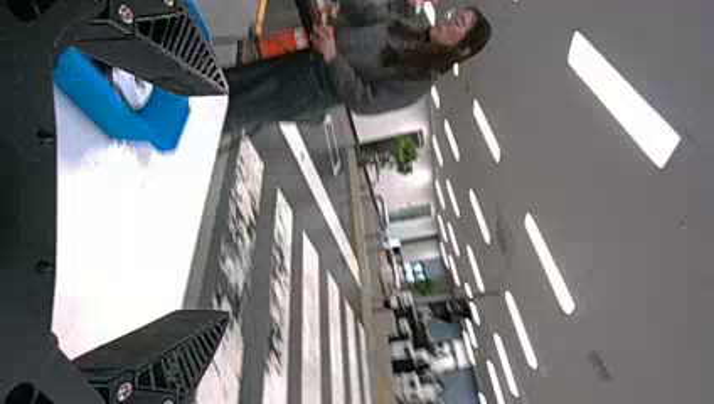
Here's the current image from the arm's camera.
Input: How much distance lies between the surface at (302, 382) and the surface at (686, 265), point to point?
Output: 2.82 m.
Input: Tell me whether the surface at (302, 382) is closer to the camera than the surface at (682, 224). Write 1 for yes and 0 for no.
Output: 0
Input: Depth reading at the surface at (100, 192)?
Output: 0.44 m.
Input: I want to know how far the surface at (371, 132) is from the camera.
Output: 7.73 m.
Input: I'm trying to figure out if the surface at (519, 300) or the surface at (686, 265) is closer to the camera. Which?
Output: The surface at (686, 265).
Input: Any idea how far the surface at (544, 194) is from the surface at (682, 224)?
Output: 1.70 m.
